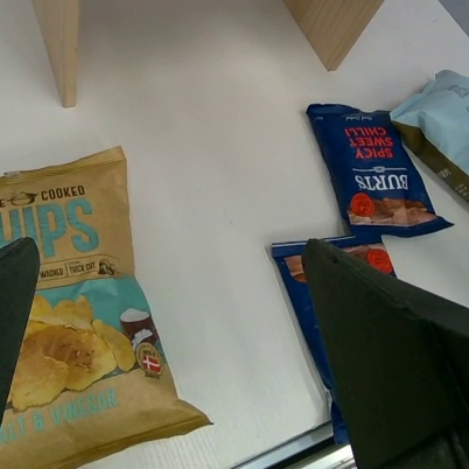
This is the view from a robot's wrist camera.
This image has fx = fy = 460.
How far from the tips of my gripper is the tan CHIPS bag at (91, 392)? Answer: 22.9 centimetres
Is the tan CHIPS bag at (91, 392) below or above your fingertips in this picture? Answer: below
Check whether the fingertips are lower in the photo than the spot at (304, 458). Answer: no
